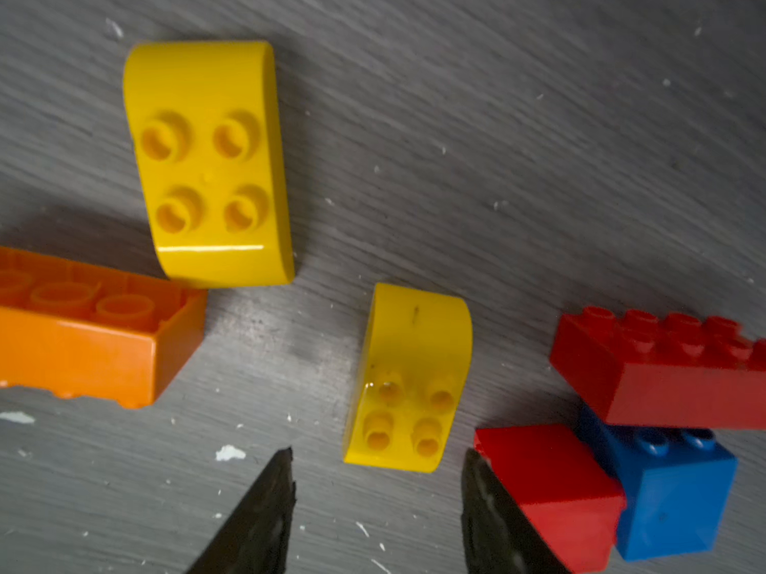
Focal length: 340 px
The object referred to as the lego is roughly 5.6 cm long.
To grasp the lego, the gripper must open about 3.3 cm.
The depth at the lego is 10.6 cm.
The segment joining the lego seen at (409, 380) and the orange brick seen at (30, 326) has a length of 9.7 cm.
